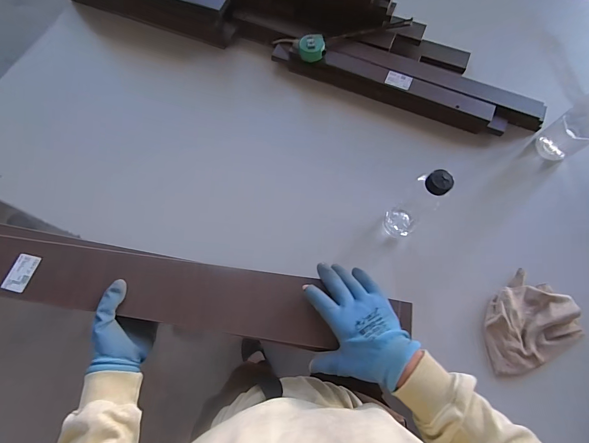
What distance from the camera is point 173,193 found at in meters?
0.840

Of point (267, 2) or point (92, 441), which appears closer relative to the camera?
point (92, 441)

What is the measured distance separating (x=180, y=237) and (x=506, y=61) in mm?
1201

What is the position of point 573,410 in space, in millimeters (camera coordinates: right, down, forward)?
(580, 393, 632)

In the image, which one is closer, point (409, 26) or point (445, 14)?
point (409, 26)

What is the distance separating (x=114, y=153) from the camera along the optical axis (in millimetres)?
811

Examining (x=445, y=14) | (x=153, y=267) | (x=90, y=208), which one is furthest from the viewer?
(x=445, y=14)

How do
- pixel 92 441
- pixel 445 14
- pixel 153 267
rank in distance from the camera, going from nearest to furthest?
pixel 92 441 → pixel 153 267 → pixel 445 14

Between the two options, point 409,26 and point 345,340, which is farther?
point 409,26

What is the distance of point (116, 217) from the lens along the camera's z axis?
0.804m

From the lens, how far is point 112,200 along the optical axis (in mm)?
802

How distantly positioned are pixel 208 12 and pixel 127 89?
0.306 metres

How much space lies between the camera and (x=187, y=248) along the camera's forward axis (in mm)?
834

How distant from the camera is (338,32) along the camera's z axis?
2.790 feet

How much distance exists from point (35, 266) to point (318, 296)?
0.484 m

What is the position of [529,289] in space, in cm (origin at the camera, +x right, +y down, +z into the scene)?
(49.5, 14.3, 64.1)

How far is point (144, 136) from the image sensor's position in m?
0.825

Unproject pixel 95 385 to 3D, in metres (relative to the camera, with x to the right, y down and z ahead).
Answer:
(-0.264, 0.218, 0.403)

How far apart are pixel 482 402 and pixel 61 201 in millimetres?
929

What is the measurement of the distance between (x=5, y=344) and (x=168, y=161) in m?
1.304

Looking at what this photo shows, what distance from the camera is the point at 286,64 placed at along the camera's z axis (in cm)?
84.8

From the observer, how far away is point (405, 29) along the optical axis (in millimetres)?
825

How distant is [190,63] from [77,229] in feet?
1.749
